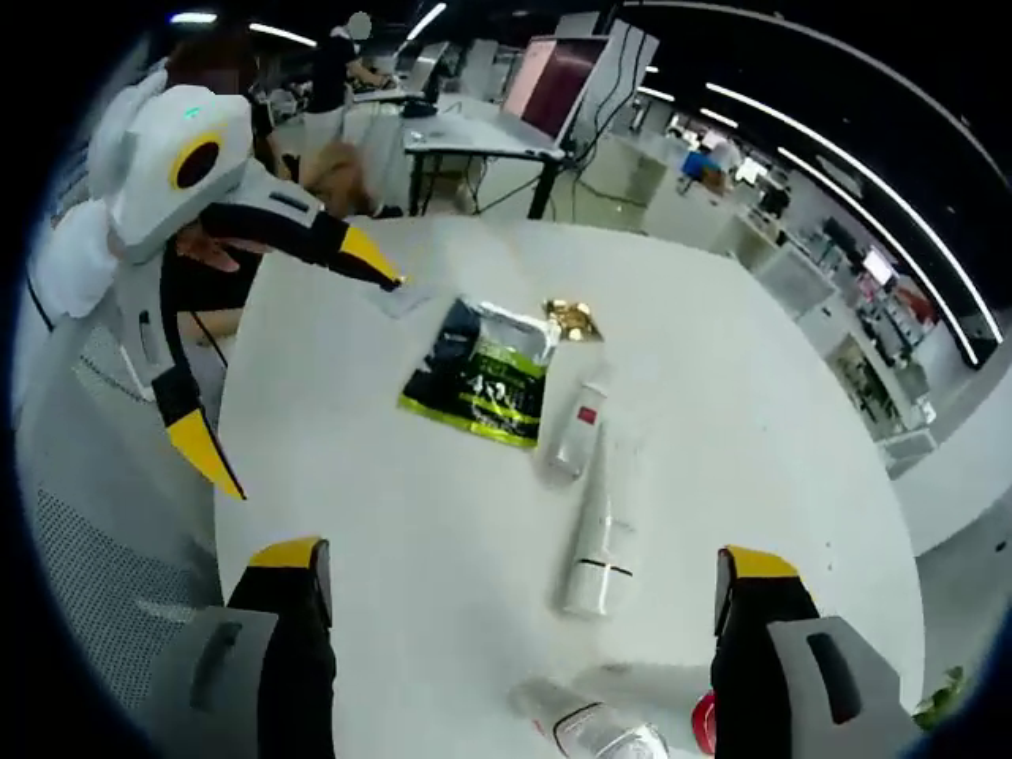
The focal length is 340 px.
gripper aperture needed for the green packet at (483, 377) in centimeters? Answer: 11.3 cm
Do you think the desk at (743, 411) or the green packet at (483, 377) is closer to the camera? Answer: The green packet
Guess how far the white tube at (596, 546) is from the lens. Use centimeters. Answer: 20.5 cm
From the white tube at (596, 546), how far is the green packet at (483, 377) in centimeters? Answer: 17.0 cm
